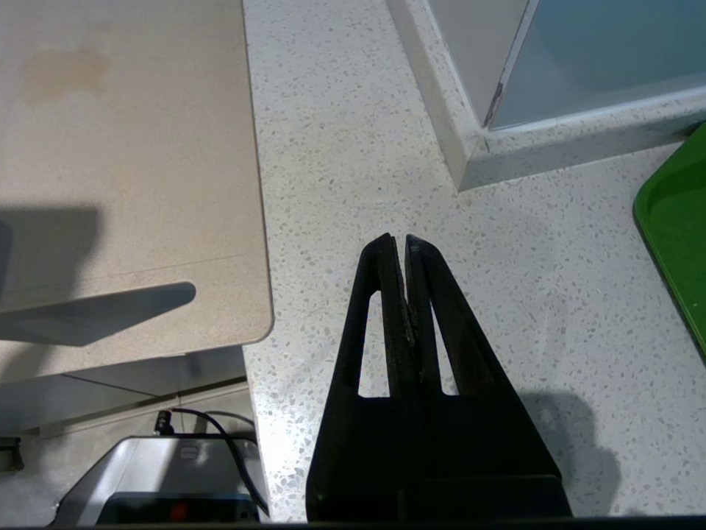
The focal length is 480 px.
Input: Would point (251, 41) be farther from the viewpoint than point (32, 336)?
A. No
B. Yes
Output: B
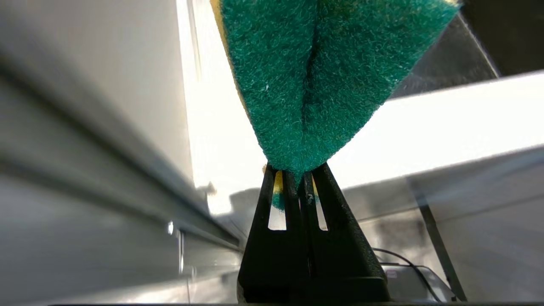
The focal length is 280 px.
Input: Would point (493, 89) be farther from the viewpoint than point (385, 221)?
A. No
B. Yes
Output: A
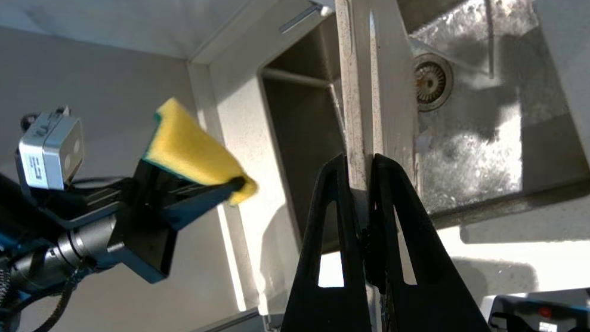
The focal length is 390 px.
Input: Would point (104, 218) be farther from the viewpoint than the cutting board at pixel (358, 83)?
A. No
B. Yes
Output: B
